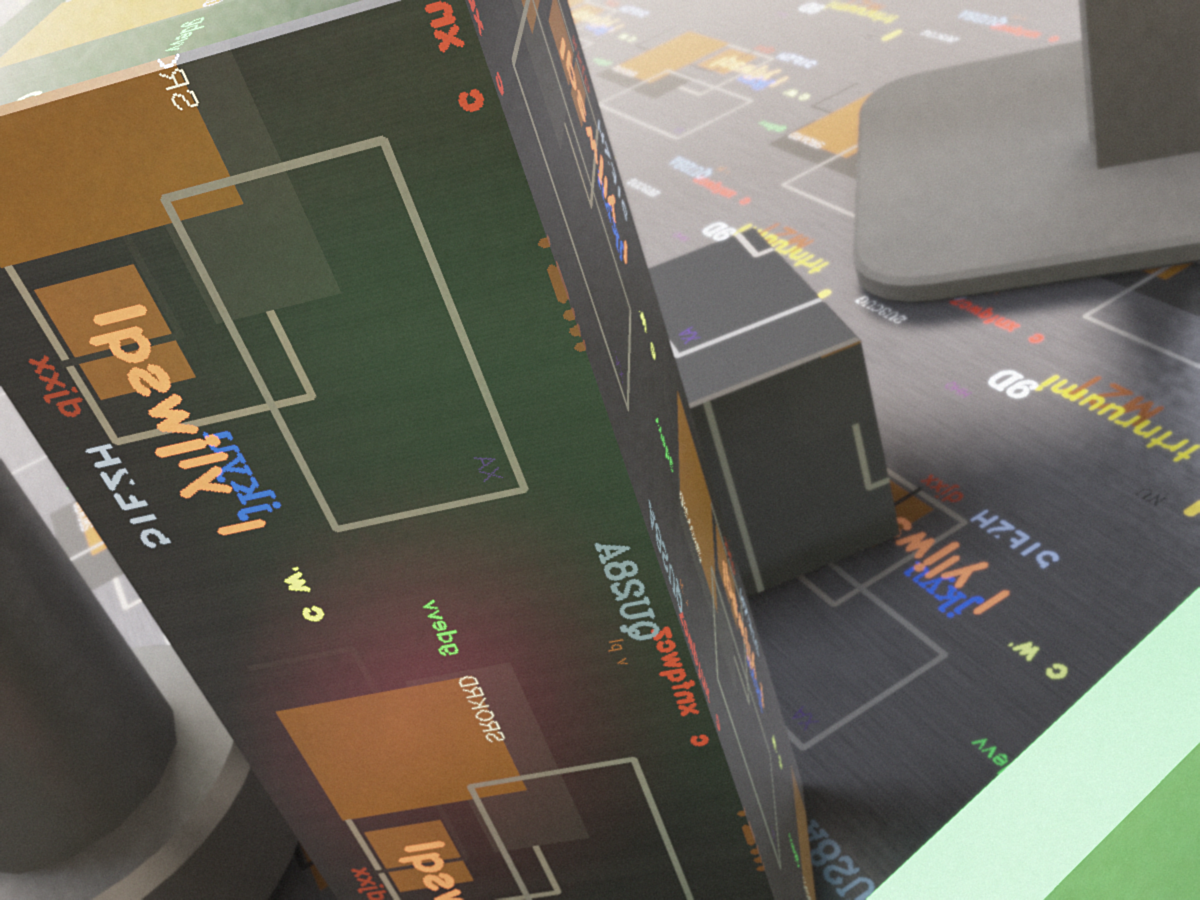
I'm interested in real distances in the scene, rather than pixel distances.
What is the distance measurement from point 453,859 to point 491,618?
52 mm

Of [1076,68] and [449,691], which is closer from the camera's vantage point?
[449,691]

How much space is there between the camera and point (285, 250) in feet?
0.470

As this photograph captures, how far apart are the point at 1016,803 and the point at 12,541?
20.9 centimetres

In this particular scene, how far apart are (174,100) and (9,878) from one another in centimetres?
22.0

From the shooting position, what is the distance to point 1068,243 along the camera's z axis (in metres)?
0.419

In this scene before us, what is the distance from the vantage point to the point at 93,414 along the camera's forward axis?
15.7 centimetres

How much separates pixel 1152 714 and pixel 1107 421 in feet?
0.788

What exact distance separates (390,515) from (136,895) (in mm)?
160

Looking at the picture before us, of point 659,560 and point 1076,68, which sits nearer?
point 659,560

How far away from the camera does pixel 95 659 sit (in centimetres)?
28.6

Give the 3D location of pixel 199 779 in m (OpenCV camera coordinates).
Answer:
(-0.090, 0.074, 0.298)

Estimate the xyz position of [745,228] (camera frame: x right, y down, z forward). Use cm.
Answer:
(5.6, -8.5, 51.0)

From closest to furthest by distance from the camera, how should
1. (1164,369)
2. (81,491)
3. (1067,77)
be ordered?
(81,491)
(1164,369)
(1067,77)

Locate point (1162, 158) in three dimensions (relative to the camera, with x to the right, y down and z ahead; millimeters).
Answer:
(188, -98, 444)

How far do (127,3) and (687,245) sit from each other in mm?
366

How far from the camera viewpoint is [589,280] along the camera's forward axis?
162 mm

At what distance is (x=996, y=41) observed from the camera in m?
0.583

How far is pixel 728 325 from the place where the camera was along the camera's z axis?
33.3 cm

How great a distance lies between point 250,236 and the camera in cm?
14.2

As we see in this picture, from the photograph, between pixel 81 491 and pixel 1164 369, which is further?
pixel 1164 369

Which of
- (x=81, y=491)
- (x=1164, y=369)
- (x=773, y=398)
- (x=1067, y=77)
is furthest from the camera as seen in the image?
(x=1067, y=77)

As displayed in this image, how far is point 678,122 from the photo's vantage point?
2.005ft
